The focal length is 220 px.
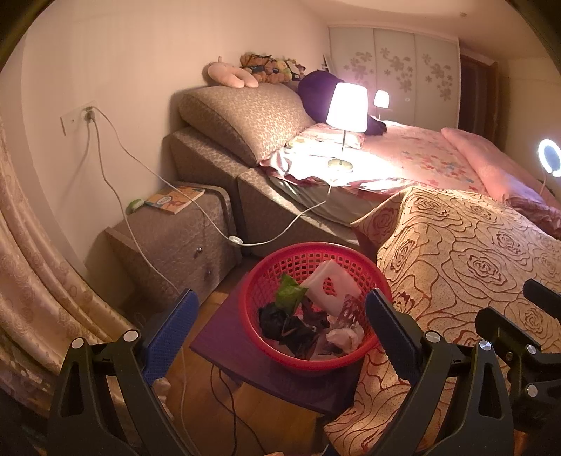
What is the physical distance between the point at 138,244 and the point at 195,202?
28.5 centimetres

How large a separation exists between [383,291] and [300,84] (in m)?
1.604

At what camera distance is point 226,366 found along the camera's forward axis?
35.7 centimetres

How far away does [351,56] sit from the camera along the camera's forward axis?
2.507 metres

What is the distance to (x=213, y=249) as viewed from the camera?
0.872m

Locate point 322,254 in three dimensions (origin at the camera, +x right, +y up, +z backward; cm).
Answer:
(7.0, -3.5, -35.8)

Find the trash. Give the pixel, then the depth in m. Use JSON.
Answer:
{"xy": [309, 316], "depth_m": 0.327}

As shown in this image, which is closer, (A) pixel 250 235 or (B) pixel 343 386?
(B) pixel 343 386

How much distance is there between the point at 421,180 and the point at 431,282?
0.737 m

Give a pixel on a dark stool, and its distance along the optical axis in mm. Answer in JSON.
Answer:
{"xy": [224, 337], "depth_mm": 407}

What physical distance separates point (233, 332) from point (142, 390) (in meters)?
0.413

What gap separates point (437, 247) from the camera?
23.5 cm

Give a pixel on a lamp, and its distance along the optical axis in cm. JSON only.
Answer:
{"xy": [345, 119], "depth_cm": 71.0}

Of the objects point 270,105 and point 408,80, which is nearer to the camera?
point 270,105

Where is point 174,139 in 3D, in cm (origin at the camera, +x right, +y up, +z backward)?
(-49.6, 44.1, -86.1)

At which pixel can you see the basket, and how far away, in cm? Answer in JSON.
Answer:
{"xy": [274, 354], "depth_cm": 21.3}

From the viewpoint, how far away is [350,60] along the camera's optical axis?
255.5 cm

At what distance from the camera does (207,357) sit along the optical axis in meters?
0.375

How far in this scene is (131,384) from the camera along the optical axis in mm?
41

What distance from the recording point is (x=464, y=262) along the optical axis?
210 mm
